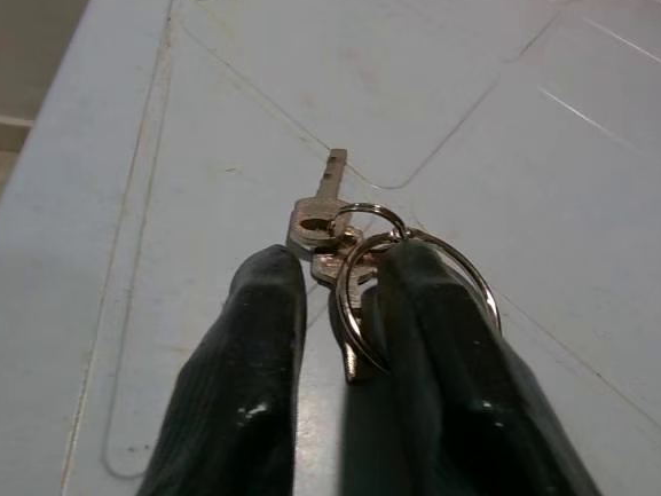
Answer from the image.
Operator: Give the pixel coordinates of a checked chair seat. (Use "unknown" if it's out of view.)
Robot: unknown
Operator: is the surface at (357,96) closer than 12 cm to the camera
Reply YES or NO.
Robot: NO
